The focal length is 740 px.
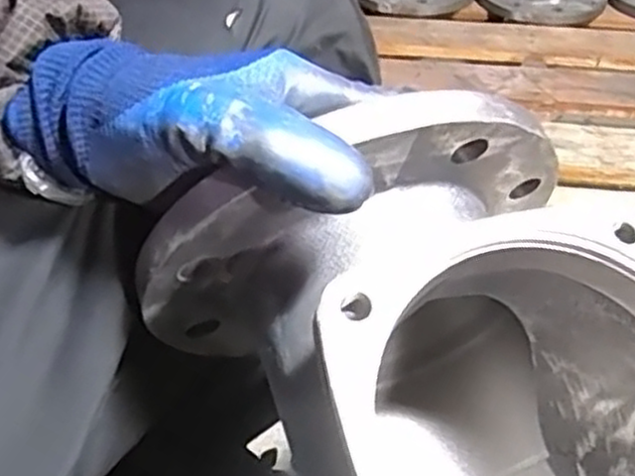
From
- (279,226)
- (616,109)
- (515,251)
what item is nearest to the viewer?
(515,251)

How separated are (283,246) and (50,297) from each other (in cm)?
11.5

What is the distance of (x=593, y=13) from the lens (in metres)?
1.162

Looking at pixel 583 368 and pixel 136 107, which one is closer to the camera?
pixel 136 107

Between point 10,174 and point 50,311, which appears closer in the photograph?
point 10,174

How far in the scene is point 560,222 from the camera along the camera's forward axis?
282 mm

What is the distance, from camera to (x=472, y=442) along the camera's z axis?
0.376 m

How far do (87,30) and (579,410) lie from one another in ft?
0.913

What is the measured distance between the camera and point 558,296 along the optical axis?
30.9 cm

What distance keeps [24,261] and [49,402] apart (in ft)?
0.214

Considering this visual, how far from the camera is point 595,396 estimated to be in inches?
13.01

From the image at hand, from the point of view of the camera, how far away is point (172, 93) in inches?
11.04

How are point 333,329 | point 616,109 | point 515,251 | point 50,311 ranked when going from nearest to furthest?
point 333,329, point 515,251, point 50,311, point 616,109

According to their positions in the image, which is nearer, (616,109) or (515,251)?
(515,251)

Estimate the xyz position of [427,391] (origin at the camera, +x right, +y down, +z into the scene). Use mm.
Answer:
(59, 80, 385)

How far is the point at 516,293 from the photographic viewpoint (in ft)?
1.032

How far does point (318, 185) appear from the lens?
26.5cm

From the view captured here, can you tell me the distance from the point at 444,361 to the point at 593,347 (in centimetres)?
8.3

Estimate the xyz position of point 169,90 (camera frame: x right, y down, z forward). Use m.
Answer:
(-0.054, -0.055, 0.282)

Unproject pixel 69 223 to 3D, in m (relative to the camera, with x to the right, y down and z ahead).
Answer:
(-0.113, -0.007, 0.358)

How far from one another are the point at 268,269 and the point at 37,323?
0.362 feet

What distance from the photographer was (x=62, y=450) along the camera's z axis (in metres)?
0.354

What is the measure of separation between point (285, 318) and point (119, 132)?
0.102 meters
